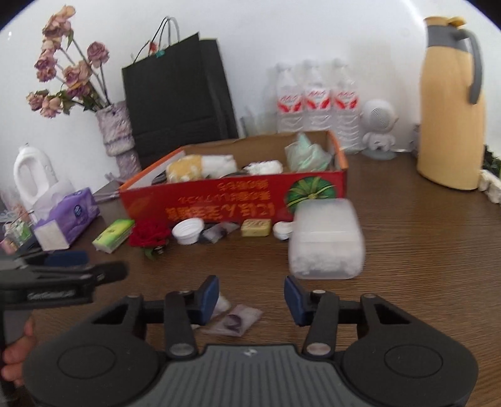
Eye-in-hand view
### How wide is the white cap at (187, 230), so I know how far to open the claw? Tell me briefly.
About 4.0 cm across.

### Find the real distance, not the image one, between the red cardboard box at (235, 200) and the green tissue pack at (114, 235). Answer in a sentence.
They're about 19.3 cm apart.

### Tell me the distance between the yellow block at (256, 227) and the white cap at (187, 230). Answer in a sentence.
I'd say 8.7 cm.

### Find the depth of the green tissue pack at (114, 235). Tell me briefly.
Close to 30.8 cm.

